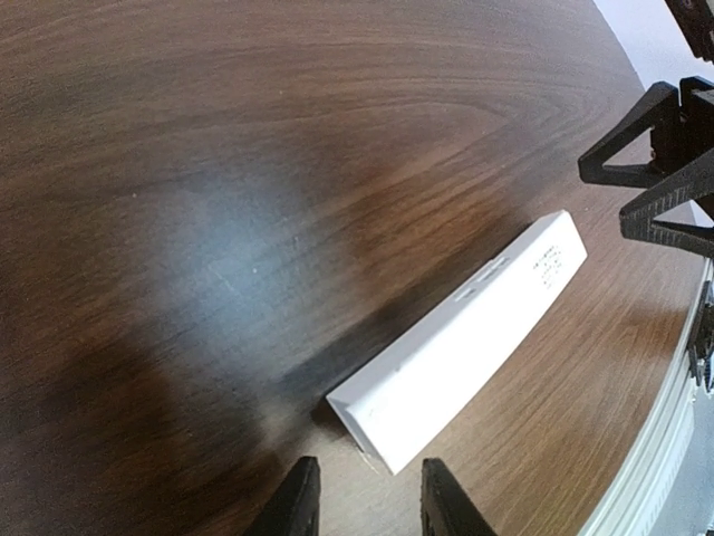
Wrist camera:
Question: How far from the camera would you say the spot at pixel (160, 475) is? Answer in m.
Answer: 0.096

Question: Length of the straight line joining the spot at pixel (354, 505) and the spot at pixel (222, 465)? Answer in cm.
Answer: 5.2

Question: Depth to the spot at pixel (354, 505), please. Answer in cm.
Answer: 12.4

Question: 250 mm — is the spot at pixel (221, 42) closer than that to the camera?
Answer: yes

